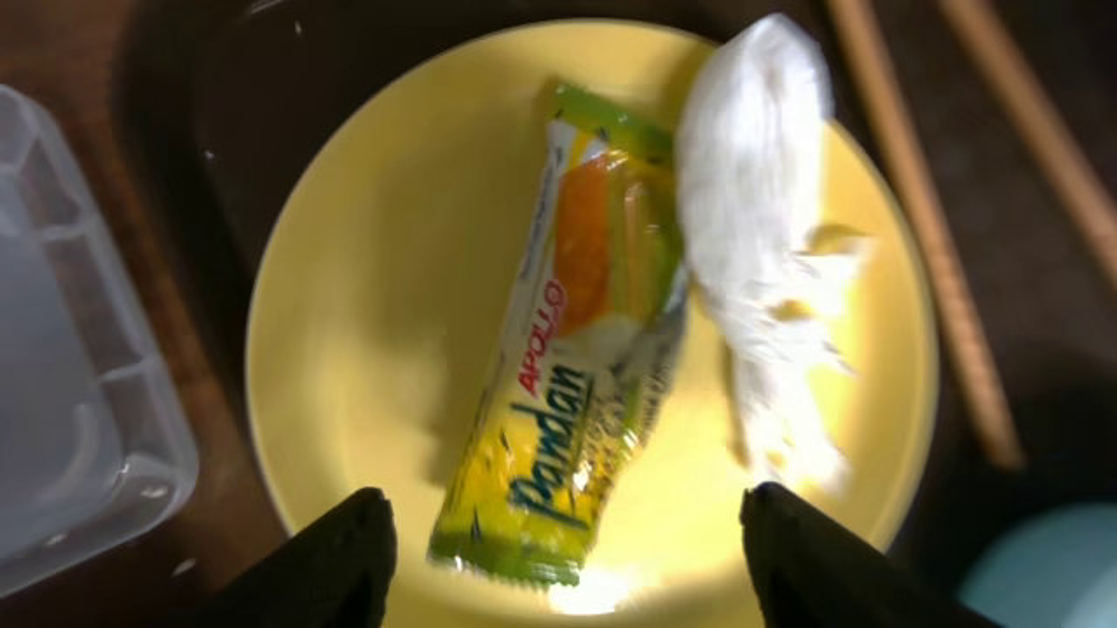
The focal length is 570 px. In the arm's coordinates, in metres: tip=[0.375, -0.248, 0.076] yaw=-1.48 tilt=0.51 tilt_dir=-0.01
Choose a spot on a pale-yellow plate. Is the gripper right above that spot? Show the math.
Pale-yellow plate: at (402, 232)
Where the gripper would land: (548, 454)
Gap right in the picture ≈ -0.042 m
Gap up in the picture ≈ 0.060 m
Picture right, in the arm's axes = (cos(yaw), sin(yaw)) = (cos(-1.48), sin(-1.48)) = (0.091, -0.996)
Picture up, in the arm's axes = (-sin(yaw), cos(yaw)) = (0.996, 0.091)
Move = gap right × picture right + gap up × picture up = -0.042 × (0.091, -0.996) + 0.060 × (0.996, 0.091) = (0.056, 0.047) m
New position = tip + move = (0.375, -0.248) + (0.056, 0.047) = (0.431, -0.201) m
Distance to move = √(0.056² + 0.047²) = 0.073 m
Lined up (within 0.02 m)? 0.073 ≥ 0.02, so no
